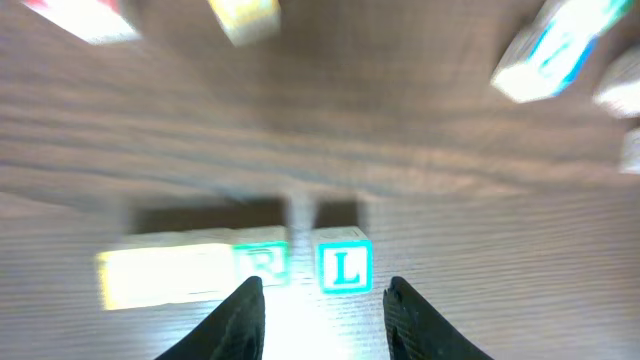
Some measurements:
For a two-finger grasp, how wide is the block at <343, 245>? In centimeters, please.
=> Roughly 3.1 cm.
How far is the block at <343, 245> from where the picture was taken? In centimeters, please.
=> It's roughly 17.6 cm from the lens.
